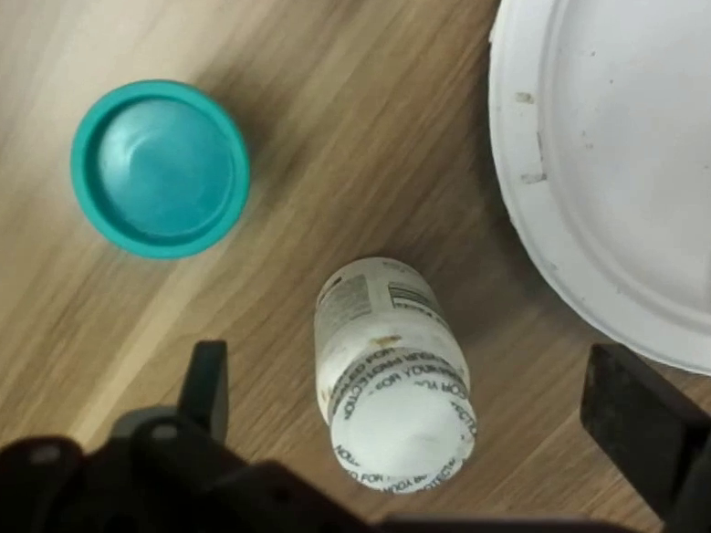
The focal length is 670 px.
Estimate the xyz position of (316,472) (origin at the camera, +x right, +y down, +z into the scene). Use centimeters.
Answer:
(-1.7, 8.8, 28.5)

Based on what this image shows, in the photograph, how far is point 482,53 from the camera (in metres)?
0.231

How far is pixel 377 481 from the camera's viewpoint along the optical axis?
0.188 metres

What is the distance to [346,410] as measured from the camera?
0.180 metres

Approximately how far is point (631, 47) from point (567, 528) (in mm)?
184

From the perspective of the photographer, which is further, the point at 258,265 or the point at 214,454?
the point at 258,265

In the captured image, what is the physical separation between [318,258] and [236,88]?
0.069 meters

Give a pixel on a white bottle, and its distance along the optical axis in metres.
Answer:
[380,325], 0.197 metres

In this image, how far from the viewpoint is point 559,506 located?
0.298 meters

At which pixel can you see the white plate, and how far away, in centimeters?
[544, 180], 22.7 centimeters

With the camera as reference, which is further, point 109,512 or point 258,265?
point 258,265

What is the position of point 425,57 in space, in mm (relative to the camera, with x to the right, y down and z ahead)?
(23, -71, 231)

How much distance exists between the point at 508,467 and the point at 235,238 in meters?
0.150

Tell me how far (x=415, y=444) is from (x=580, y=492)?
14.5 cm

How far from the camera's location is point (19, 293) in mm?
250

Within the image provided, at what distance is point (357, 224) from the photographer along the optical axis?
24.9cm

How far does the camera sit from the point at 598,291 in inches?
9.47

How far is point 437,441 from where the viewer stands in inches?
7.22

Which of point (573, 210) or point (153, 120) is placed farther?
point (573, 210)
